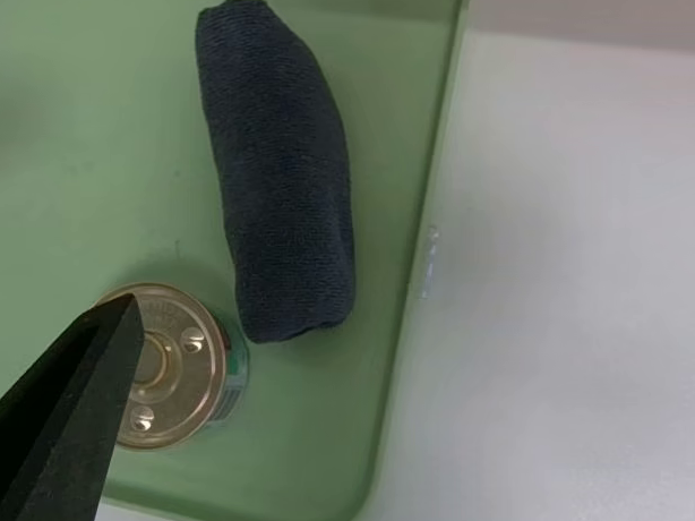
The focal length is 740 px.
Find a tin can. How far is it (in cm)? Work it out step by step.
Position in the image: (194, 366)
Opposite edges: (169, 285), (187, 437)
Size in pixels = √((187 - 169)² + (437 - 285)²) = 153 px
Actual size ≈ 6.0 cm
Depth = focal length × actual size / size in pixels = 740 × 6.0 / 153 = 29.0 cm
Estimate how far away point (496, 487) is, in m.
0.297
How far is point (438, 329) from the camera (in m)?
0.306
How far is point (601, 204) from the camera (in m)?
0.298
